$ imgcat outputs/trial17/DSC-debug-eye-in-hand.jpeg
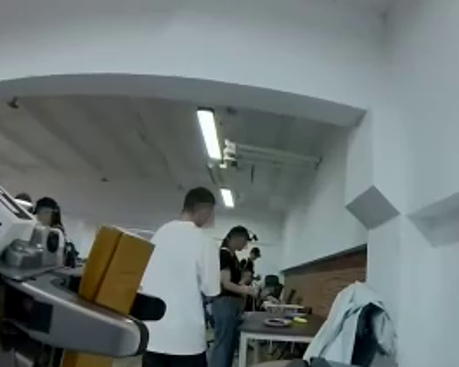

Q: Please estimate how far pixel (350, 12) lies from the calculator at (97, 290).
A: Around 7.4 feet.
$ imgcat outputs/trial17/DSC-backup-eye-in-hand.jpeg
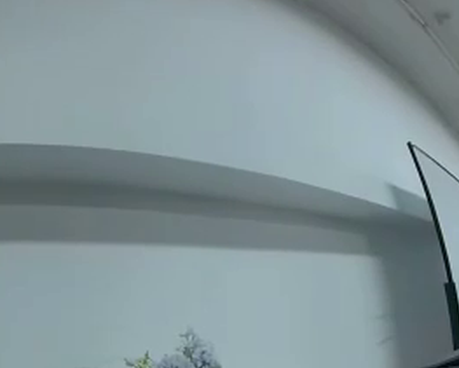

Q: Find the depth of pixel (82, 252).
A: Roughly 1.8 feet.
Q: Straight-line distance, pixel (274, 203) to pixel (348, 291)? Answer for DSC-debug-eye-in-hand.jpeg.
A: Looks like 17.3 feet.
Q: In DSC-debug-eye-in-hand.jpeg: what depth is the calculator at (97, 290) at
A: Approximately 0.6 feet.
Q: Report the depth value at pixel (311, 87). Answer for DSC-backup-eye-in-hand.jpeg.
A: That's 3.6 feet.
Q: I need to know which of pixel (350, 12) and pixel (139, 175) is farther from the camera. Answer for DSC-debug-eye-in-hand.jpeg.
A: Farther: pixel (139, 175)
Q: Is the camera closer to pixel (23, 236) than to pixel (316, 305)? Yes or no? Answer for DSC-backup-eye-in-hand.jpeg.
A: Yes
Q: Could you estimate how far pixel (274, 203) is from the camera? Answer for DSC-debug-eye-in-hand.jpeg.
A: Estimated at 20.2 feet.
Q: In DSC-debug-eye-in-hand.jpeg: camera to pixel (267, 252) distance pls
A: I'd estimate 19.3 feet.
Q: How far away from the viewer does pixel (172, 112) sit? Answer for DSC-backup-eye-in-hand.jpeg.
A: Roughly 2.2 feet.
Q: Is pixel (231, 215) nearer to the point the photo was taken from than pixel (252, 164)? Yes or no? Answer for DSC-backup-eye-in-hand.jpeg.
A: No
